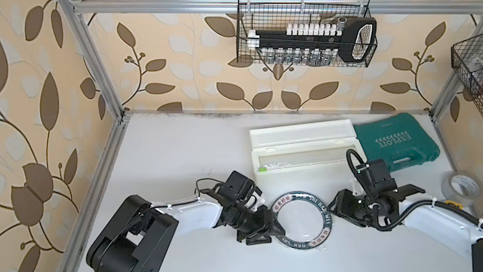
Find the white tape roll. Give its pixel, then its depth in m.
(458, 188), 1.025 m
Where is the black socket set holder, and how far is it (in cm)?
(354, 39), 85.5 cm
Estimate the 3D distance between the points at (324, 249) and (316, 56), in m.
0.518
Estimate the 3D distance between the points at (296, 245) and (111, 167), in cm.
65.9
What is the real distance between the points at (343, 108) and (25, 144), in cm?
100.6
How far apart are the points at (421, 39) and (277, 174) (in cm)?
61.4
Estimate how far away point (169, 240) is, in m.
0.508
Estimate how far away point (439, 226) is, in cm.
55.6
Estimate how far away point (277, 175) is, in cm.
99.3
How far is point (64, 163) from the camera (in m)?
0.953
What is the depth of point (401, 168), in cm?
104.9
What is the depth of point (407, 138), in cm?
108.8
